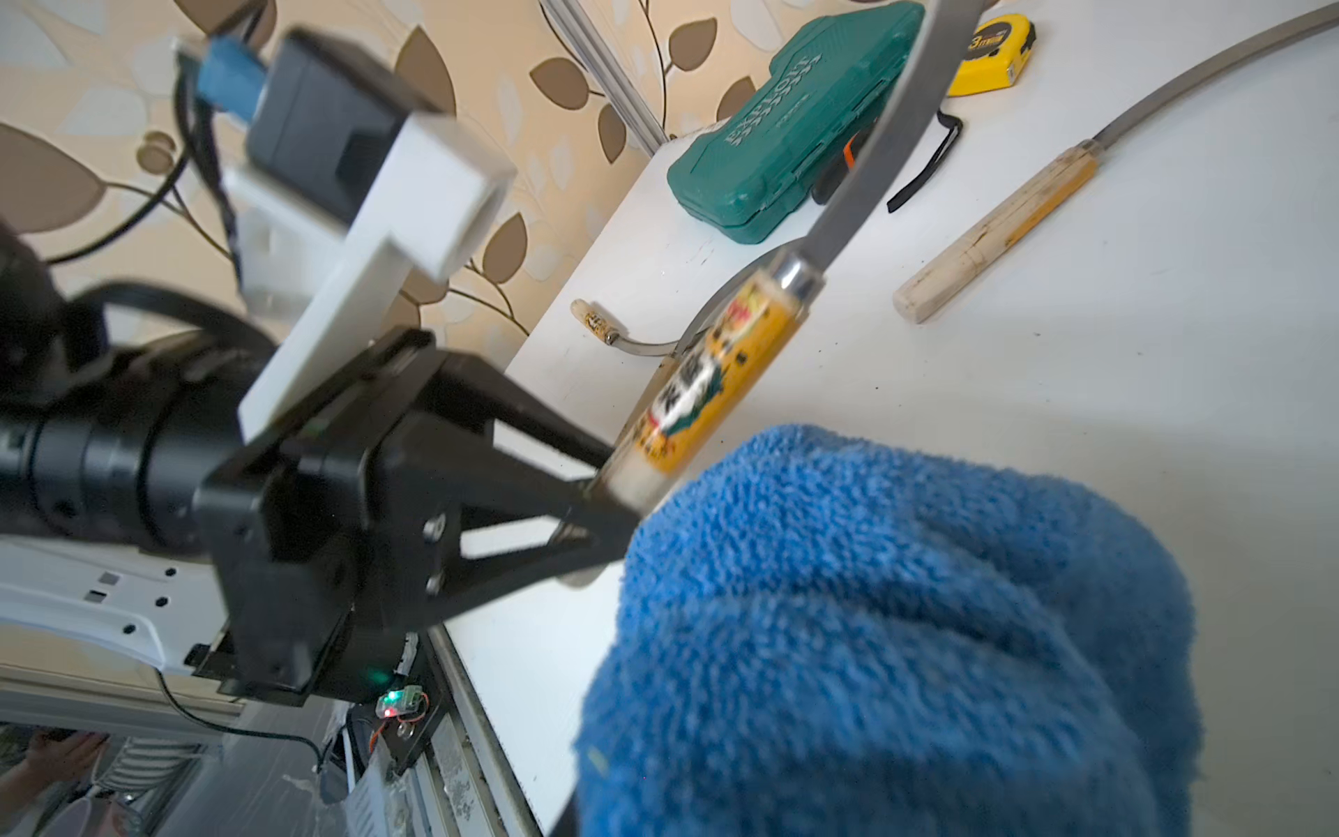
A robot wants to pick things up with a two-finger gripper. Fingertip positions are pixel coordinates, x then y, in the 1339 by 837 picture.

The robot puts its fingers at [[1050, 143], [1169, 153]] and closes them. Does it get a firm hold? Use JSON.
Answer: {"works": false, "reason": "off_balance"}

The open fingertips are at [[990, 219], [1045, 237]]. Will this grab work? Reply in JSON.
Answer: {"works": true}

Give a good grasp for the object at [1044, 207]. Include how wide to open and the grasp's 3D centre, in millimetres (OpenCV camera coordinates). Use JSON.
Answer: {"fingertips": [[924, 256], [1007, 293]], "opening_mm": 66, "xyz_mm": [176, -79, 293]}

